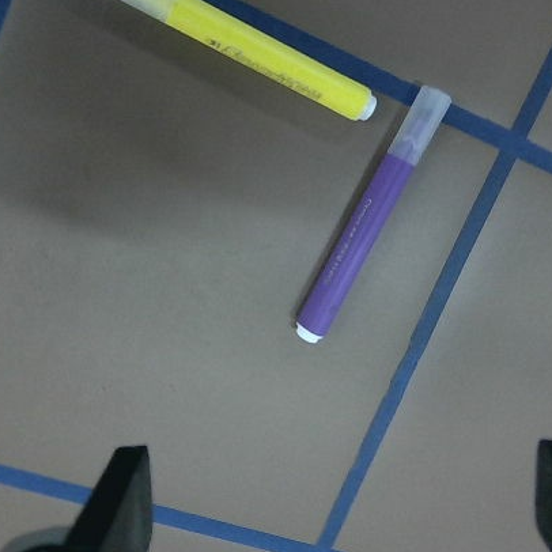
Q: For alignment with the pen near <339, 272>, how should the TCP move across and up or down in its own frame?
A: right by 0.9 cm / up by 2.6 cm
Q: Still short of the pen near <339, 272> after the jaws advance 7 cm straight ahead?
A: yes
